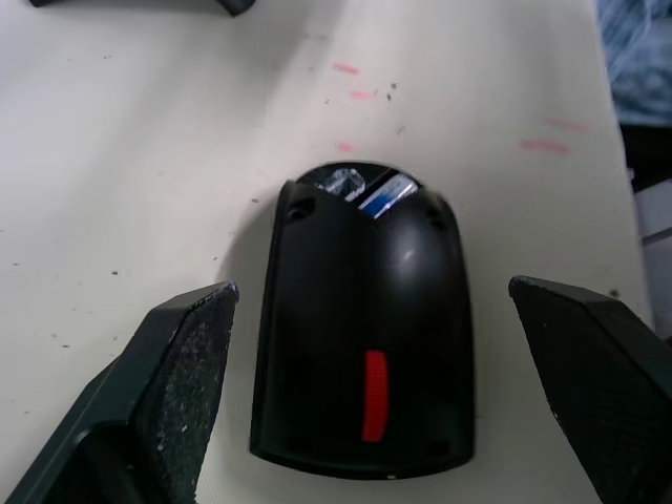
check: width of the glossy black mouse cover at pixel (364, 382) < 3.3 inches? yes
